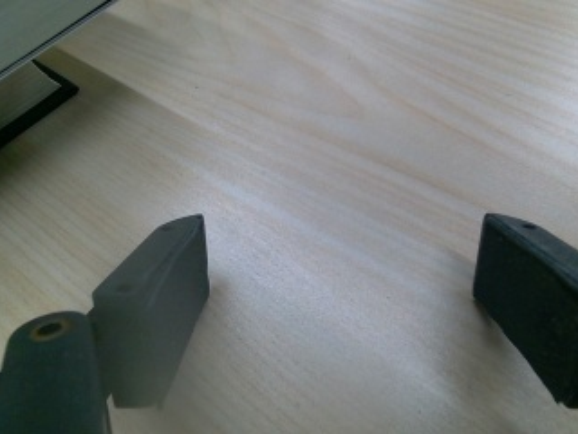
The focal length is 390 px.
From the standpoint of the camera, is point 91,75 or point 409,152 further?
point 91,75

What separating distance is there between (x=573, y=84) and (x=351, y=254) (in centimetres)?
10.9

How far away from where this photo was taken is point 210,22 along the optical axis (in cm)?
16.5

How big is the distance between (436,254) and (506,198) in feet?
0.10

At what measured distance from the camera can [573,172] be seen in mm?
120

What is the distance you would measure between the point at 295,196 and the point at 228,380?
0.06 meters

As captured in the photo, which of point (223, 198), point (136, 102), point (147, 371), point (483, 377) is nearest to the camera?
point (147, 371)

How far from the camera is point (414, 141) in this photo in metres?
0.13

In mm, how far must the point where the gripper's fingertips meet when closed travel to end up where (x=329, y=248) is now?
3

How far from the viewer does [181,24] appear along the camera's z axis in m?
0.17

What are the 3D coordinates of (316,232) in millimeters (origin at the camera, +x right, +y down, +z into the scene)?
(8, 4, 115)

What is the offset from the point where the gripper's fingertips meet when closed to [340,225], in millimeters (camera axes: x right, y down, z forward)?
(1, -4, 4)

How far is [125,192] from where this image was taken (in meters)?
0.13

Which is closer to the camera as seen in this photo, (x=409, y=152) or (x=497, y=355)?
(x=497, y=355)

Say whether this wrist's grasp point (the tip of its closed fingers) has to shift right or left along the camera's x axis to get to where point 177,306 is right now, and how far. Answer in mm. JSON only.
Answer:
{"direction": "left", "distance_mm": 35}

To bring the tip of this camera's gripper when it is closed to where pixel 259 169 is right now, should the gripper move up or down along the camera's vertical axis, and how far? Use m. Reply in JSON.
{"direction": "up", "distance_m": 0.022}

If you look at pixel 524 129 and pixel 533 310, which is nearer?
pixel 533 310

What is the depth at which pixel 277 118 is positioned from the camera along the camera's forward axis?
0.451 ft

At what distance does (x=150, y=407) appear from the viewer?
0.09m

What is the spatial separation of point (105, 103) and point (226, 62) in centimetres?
4.7

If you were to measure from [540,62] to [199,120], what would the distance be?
0.13m

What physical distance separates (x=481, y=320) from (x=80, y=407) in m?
0.09

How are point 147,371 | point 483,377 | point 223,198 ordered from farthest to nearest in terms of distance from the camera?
point 223,198, point 483,377, point 147,371

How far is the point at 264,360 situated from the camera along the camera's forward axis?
0.10 metres

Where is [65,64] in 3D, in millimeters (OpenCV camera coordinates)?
(-87, -60, 157)

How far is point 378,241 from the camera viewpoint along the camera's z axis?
112 millimetres

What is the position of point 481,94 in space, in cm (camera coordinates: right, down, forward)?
(6.9, -4.4, 13.8)
